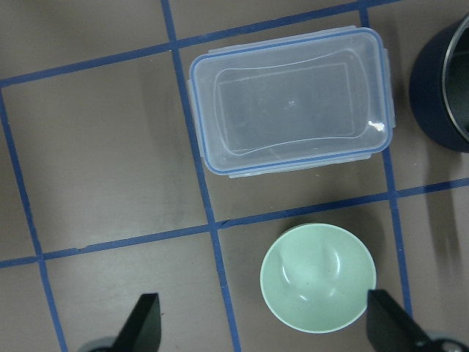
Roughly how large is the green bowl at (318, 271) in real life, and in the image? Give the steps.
Actual span ≈ 13.5 cm
Edges: (260, 278), (375, 278)
Apparent span = 375 - 260 = 115 px
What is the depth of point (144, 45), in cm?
43.4
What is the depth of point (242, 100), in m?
0.378
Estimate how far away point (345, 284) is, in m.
0.441
